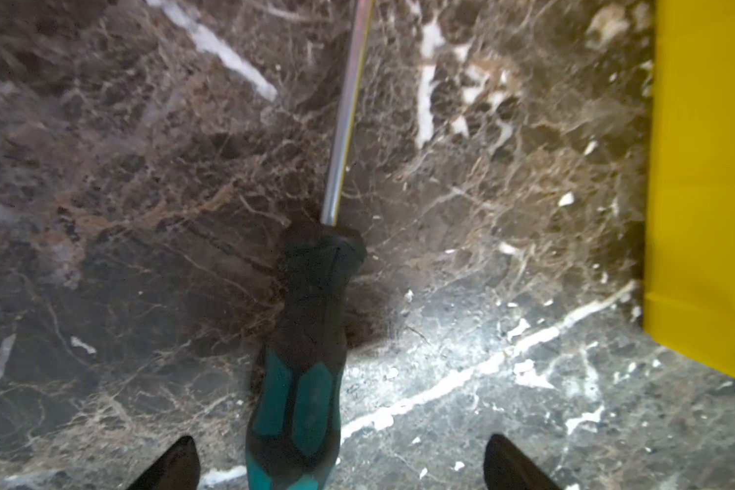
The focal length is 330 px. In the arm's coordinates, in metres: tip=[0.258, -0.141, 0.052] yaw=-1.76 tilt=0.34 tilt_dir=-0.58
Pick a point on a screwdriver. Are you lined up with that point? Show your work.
Screwdriver: at (294, 428)
Spot straight below the gripper: (339, 432)
Offset right in the picture ≈ -0.014 m
Offset up in the picture ≈ 0.004 m
Picture right, in the arm's axes = (cos(yaw), sin(yaw)) = (cos(-1.76), sin(-1.76)) = (-0.188, -0.982)
Picture up, in the arm's axes = (-sin(yaw), cos(yaw)) = (0.982, -0.188)
Move = offset right * picture right + offset up * picture up = -0.014 * (-0.188, -0.982) + 0.004 * (0.982, -0.188) = (0.007, 0.013) m
Goal = tip + move = (0.258, -0.141) + (0.007, 0.013) = (0.265, -0.128) m
Distance to move = sqrt(0.007^2 + 0.013^2) = 0.015 m
Lined up (within 0.02 m)? 0.015 < 0.02, so yes
